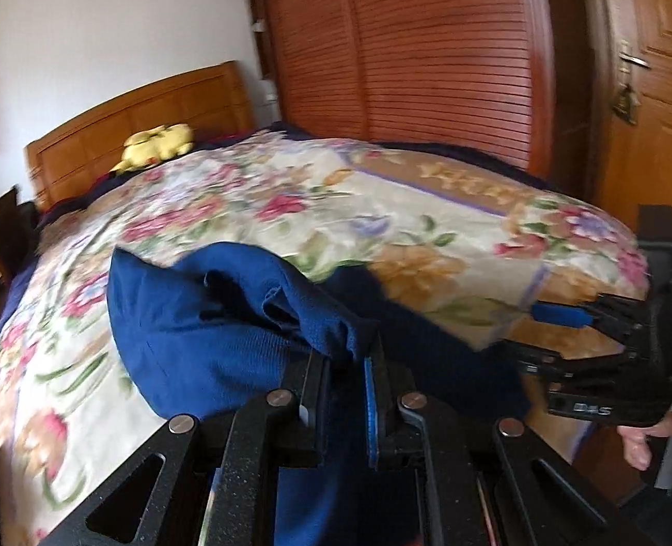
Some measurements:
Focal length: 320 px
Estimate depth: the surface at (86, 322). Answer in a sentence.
The depth is 48.9 cm.
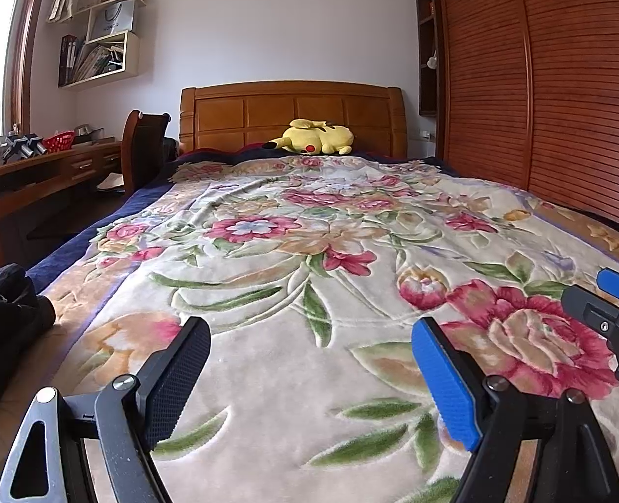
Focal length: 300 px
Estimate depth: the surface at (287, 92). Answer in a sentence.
The depth is 162.6 cm.
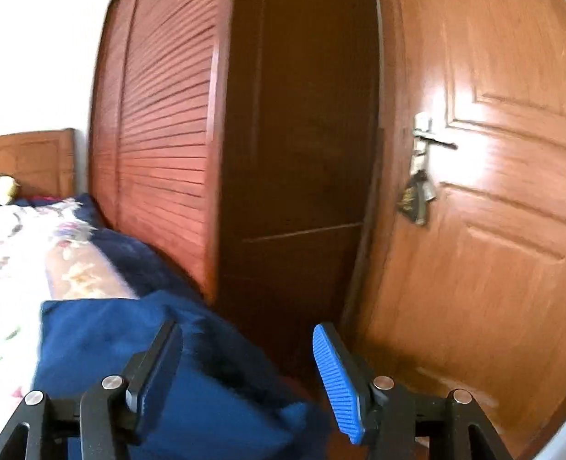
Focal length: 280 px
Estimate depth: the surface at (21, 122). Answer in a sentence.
The depth is 127.2 cm.
